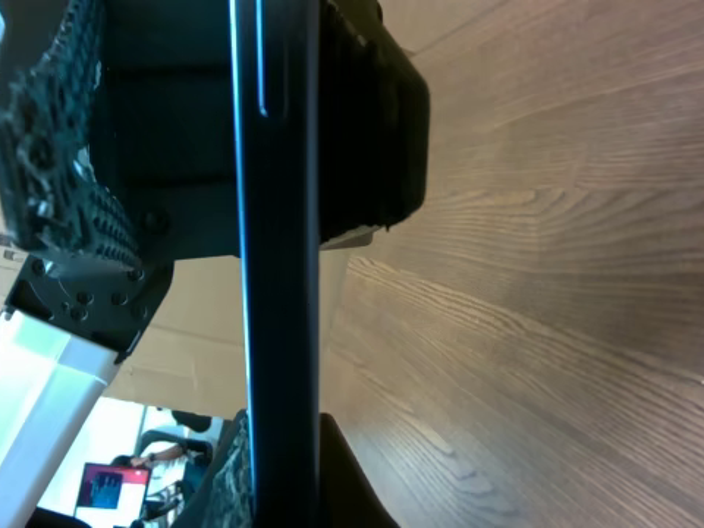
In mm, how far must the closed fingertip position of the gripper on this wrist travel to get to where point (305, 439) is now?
36

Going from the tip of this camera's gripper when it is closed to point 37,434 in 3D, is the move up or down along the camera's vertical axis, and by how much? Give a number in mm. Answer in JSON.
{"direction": "down", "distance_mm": 48}

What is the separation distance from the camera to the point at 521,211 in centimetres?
51.1

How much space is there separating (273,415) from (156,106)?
0.267 feet

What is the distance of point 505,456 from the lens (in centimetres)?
45.6

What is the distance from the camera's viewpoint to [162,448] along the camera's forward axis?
11.541 feet

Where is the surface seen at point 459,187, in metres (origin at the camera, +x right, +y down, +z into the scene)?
(0.136, -0.099, 0.629)

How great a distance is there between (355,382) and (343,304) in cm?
17.0

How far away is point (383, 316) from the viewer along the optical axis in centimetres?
75.0

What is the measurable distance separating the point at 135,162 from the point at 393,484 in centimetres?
60.2

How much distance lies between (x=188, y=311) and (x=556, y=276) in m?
0.659

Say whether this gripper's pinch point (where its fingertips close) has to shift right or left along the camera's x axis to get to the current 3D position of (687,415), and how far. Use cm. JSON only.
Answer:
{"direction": "right", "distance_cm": 22.1}

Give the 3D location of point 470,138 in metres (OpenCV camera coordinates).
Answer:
(0.150, -0.162, 0.631)

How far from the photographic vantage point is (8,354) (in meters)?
0.199

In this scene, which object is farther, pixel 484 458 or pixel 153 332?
pixel 153 332

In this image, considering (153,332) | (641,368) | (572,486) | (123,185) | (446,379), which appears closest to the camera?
(123,185)

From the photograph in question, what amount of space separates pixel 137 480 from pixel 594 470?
2.860 metres

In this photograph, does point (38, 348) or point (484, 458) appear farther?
point (484, 458)

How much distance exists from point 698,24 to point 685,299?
207 millimetres

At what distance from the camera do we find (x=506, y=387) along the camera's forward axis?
1.552ft

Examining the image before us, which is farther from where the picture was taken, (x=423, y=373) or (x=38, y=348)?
(x=423, y=373)

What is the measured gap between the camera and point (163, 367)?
2.836ft

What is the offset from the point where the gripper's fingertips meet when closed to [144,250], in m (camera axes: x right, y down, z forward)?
(-0.043, -0.038, 0.022)

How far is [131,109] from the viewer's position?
0.345 feet

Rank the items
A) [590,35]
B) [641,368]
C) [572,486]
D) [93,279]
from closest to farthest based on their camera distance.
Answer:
[93,279]
[641,368]
[572,486]
[590,35]

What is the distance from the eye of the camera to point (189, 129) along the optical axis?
110 mm

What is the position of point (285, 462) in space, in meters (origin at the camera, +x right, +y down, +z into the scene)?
(-0.009, 0.025, 0.060)
